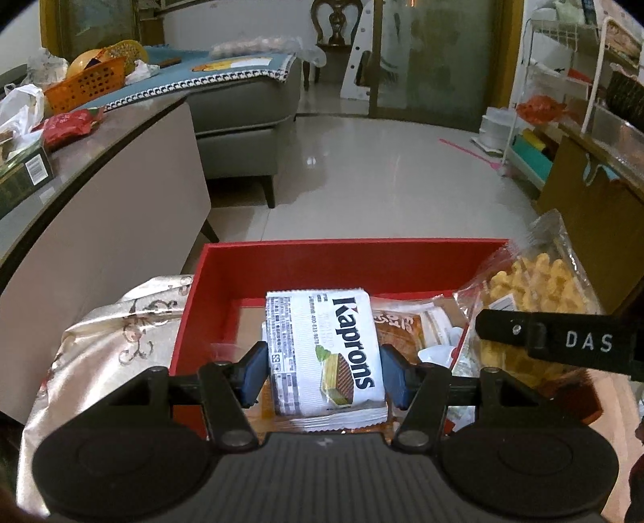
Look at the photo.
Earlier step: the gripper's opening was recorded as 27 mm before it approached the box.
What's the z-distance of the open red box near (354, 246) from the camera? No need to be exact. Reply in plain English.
About 241 mm.
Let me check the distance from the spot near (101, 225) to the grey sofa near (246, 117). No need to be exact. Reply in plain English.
approx 459 mm
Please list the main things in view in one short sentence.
The view includes a black gripper, a red box containing packaged items, a grey sofa, an orange basket, a white rack and a tiled floor.
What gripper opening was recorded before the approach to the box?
27 mm
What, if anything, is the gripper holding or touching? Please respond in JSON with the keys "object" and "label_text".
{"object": "white packet", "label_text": "Kanko"}
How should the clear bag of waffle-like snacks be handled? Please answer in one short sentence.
It should be gripped lightly and lowered gently so that the snacks inside are not crushed.
